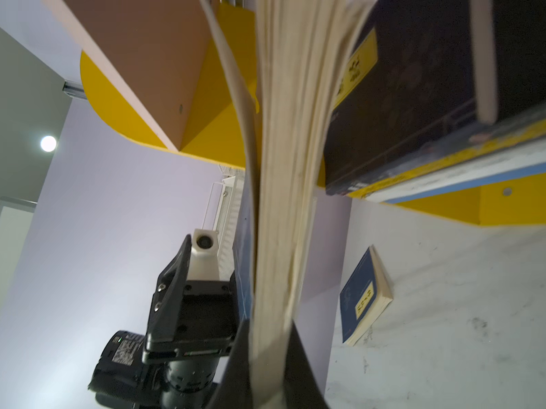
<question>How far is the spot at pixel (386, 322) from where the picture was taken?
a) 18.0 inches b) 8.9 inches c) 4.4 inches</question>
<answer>a</answer>
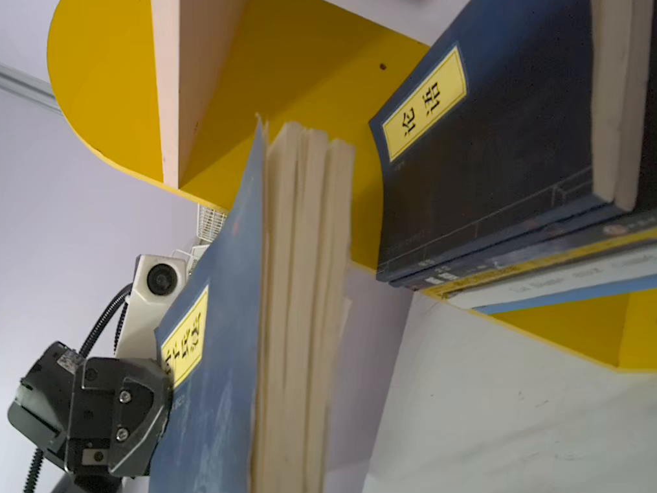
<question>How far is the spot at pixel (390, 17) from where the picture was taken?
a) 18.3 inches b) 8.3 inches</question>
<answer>a</answer>
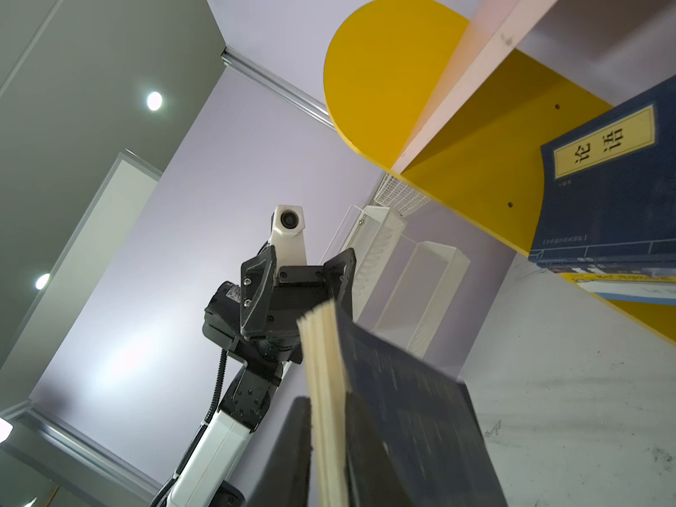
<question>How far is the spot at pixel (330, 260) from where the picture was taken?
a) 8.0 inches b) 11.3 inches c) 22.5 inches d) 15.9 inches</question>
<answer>b</answer>
